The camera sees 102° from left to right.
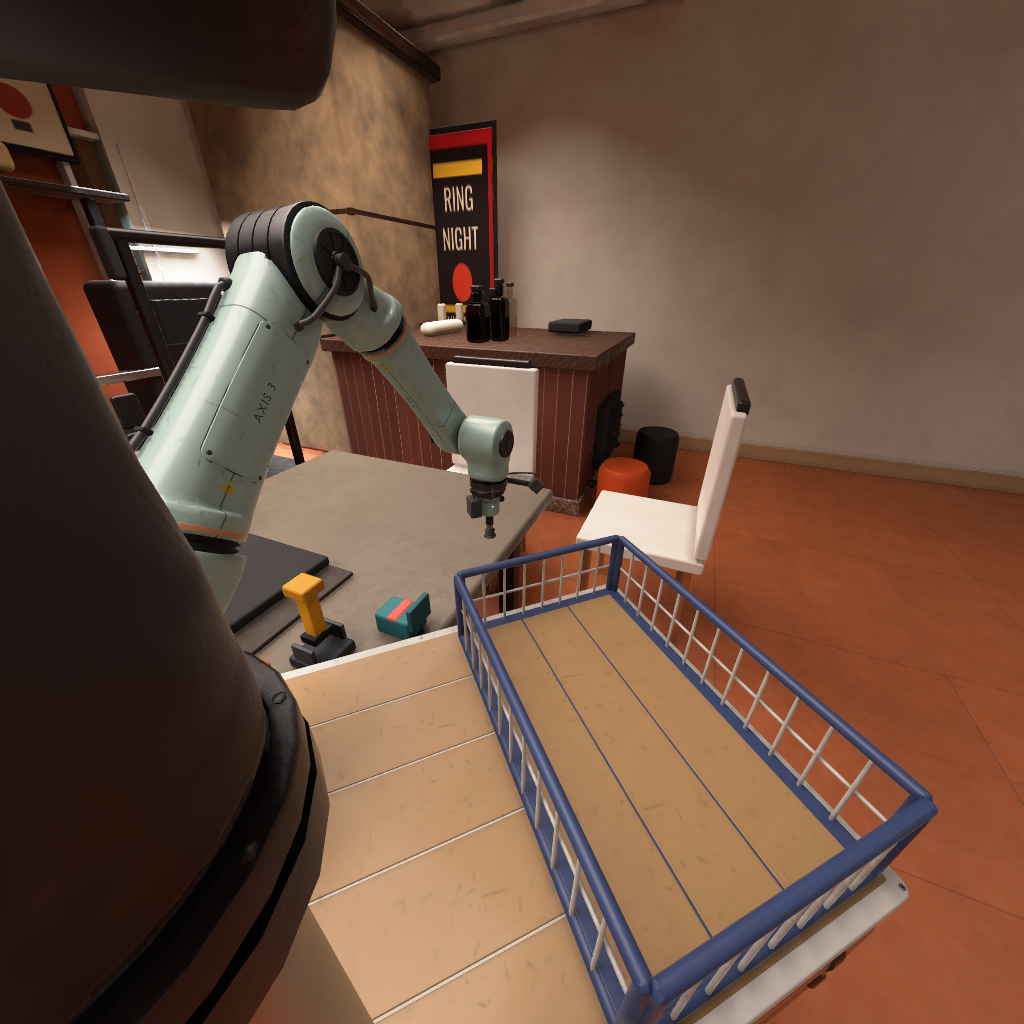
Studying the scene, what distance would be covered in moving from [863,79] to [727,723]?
4.237m

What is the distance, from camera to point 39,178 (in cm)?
251.8

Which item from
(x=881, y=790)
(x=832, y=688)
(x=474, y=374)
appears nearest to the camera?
(x=881, y=790)

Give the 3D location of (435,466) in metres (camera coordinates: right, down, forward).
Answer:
(-0.599, -0.356, 3.245)

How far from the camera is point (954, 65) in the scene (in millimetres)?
2508

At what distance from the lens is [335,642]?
34.87 inches

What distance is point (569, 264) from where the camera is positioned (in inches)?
149.40

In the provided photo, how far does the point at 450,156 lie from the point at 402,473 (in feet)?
10.533

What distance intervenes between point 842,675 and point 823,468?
2641mm

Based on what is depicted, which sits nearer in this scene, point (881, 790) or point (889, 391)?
point (881, 790)

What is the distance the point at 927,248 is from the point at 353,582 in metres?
4.267

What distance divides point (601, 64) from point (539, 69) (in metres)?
0.497

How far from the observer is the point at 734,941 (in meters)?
0.253

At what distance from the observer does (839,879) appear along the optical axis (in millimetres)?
281

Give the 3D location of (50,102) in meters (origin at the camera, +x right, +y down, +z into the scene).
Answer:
(-2.695, -2.391, 2.420)

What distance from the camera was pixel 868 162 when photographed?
9.233 feet

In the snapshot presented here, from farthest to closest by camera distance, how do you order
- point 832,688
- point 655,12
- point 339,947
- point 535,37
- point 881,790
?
point 535,37, point 655,12, point 832,688, point 881,790, point 339,947

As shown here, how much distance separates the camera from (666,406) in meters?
4.008

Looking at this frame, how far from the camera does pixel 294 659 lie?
84.7 centimetres

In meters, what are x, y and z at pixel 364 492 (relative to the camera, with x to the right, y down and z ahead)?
(-0.564, -0.075, 1.584)

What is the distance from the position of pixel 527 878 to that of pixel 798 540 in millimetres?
2935

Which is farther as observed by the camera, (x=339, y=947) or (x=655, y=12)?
(x=655, y=12)

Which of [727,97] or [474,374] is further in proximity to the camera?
[727,97]
